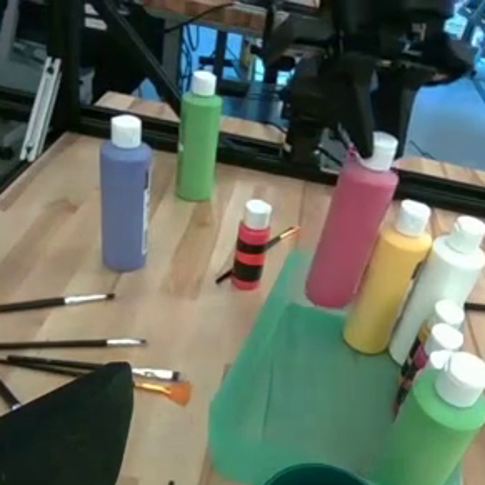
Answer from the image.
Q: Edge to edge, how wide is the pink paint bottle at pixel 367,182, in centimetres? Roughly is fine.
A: It's about 4cm across.
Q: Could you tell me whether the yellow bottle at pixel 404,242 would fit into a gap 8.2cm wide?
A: Yes
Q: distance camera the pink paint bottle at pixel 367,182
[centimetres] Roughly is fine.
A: Its depth is about 44cm.
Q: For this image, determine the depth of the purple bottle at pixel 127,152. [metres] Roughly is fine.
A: Its depth is about 0.51m.
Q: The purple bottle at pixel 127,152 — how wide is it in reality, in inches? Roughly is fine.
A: I'd estimate 2in.
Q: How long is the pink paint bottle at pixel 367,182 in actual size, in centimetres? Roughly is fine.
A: Looks like 16cm.
